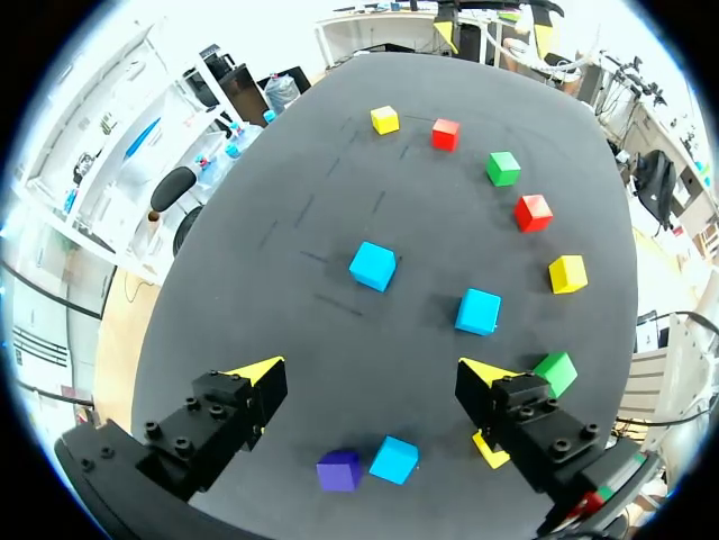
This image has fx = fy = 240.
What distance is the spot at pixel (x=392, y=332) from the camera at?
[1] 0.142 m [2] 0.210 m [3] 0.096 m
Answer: [2] 0.210 m
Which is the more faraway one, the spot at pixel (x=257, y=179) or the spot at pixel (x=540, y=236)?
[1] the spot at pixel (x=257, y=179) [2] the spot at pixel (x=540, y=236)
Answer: [1] the spot at pixel (x=257, y=179)
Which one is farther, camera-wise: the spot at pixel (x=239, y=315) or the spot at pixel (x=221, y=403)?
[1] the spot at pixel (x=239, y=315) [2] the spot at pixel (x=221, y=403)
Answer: [1] the spot at pixel (x=239, y=315)
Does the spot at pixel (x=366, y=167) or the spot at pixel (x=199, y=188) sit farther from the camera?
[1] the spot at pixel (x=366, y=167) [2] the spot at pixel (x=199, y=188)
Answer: [2] the spot at pixel (x=199, y=188)
